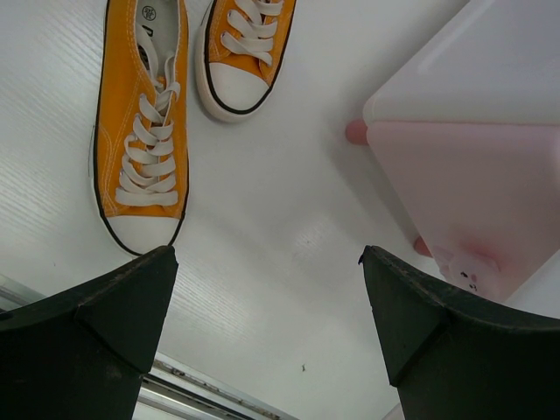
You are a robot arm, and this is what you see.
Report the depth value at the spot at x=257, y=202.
40.2 centimeters
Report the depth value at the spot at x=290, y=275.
45.0 centimeters
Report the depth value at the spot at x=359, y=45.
40.8 centimeters
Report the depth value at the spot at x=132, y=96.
27.1 centimeters
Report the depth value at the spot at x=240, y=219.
39.8 centimeters
